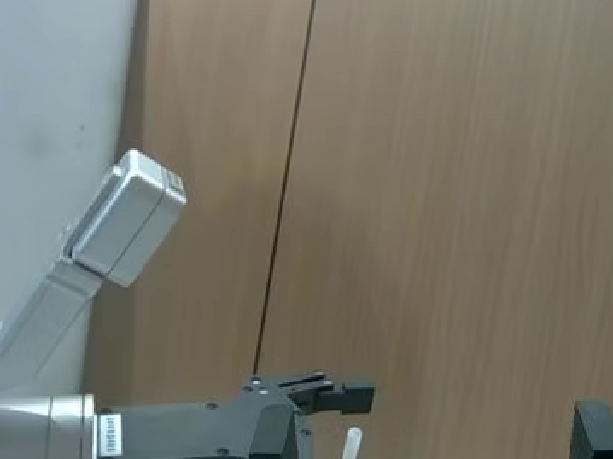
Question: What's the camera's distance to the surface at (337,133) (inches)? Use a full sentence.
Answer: The camera sees the surface at (337,133) at a depth of 26.4 inches.

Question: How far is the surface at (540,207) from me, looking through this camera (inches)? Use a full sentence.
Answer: The distance between the lens and the surface at (540,207) is 19.8 inches.

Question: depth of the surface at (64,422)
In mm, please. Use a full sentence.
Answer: The distance from the camera to the surface at (64,422) is 336 millimetres.

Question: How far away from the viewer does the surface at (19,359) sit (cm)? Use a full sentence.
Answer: From where the picture was taken, the surface at (19,359) is about 34.1 centimetres away.

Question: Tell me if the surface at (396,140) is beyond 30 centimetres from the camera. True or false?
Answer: True

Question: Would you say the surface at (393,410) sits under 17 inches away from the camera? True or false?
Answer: False

